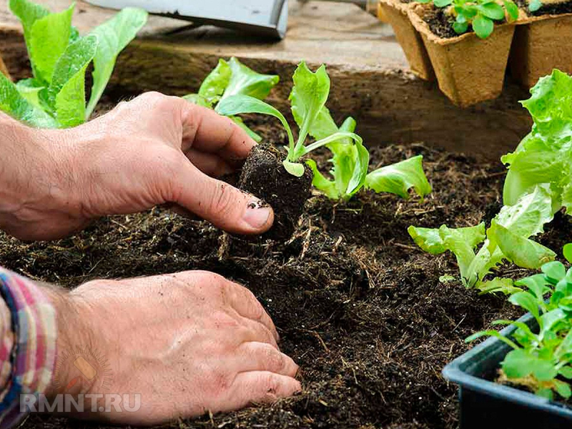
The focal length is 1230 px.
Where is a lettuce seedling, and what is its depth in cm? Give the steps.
Pixel: (495, 242)
Endpoints: (425, 250), (552, 217)
Apparent size = √((552 - 425)² + (250 - 217)²) = 131 px
Actual size ≈ 8.1 cm
Distance from the camera = focal length · actual size / apparent size = 1230 · 8.1 / 131 = 76.1 cm
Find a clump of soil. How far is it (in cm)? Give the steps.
Pixel: (276, 188)
Endpoints: (257, 145), (293, 232)
Apparent size = √((293 - 257)² + (232 - 145)²) = 94 px
Actual size ≈ 5.9 cm
Distance from the camera = focal length · actual size / apparent size = 1230 · 5.9 / 94 = 77.2 cm
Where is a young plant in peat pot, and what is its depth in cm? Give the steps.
Pixel: (288, 166)
Endpoints: (269, 237), (302, 61)
Apparent size = √((302 - 269)² + (237 - 61)²) = 179 px
Actual size ≈ 11.3 cm
Distance from the camera = focal length · actual size / apparent size = 1230 · 11.3 / 179 = 77.6 cm
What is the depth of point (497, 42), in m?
0.90
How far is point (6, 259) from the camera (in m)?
0.80
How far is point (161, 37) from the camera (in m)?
1.08
